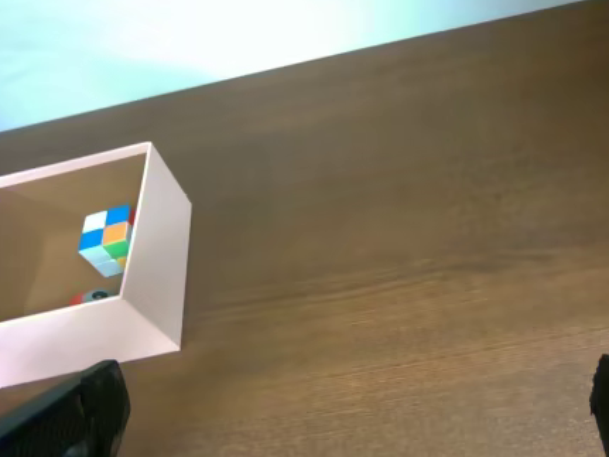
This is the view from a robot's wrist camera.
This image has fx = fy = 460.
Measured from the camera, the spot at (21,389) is 46.5 centimetres away.
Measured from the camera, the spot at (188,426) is 40.0 centimetres away.
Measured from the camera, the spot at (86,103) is 74.7 centimetres away.
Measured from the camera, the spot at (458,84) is 59.1 centimetres away.
